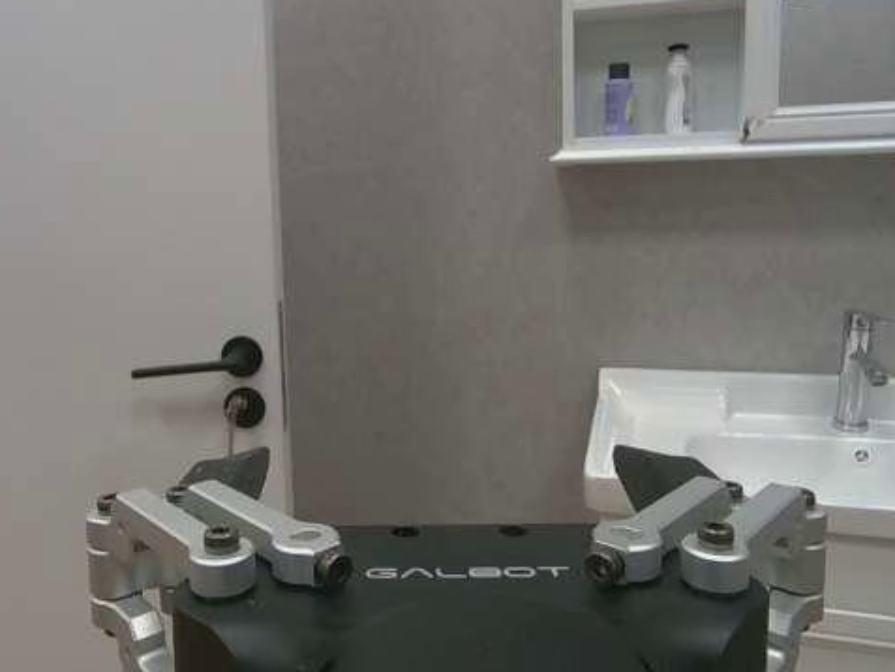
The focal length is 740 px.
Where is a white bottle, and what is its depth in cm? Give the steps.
Pixel: (678, 104)
Endpoints: (679, 44), (679, 134)
Size in pixels = 134 - 44 = 90 px
Physical size ≈ 12.4 cm
Depth = focal length * physical size / size in pixels = 740 * 12.4 / 90 = 102.0 cm
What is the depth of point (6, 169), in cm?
75.7
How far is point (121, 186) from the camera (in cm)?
74.4
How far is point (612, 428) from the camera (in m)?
1.07
